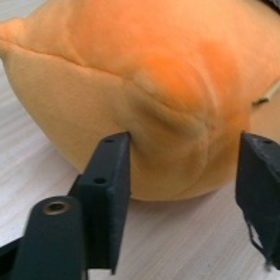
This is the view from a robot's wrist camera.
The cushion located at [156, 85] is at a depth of 0.113 metres.
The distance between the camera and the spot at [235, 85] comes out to 0.121 metres.
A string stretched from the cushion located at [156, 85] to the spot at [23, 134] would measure 0.112 metres.
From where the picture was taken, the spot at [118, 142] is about 0.096 metres away.
